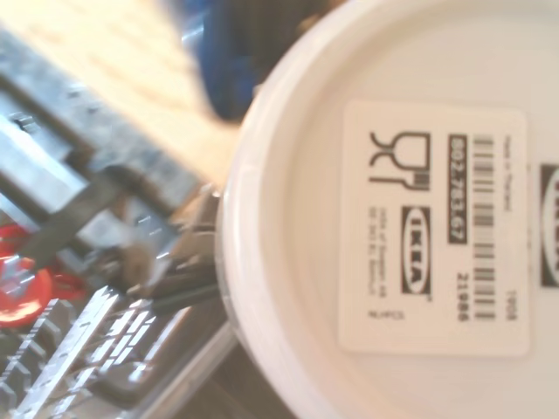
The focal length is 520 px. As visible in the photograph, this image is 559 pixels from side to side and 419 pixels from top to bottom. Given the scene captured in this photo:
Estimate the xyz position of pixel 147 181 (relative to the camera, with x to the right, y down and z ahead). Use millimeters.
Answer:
(-96, -22, 360)

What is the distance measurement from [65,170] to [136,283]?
0.09m

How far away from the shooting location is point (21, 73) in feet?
1.23

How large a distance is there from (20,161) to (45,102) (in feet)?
0.15

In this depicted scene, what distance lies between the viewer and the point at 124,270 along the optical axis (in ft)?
1.17

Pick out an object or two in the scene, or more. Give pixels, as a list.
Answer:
- barcode label (432, 227)

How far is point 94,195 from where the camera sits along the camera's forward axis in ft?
1.12

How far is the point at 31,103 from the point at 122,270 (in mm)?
135

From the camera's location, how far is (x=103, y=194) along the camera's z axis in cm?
34.6

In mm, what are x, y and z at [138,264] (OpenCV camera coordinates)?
(-101, 35, 357)

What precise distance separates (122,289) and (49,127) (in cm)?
12.4

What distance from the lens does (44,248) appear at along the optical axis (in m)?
0.33

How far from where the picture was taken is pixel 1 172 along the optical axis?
1.215ft

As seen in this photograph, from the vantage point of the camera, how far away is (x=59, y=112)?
36.9 cm

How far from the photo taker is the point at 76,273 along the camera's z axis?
361mm
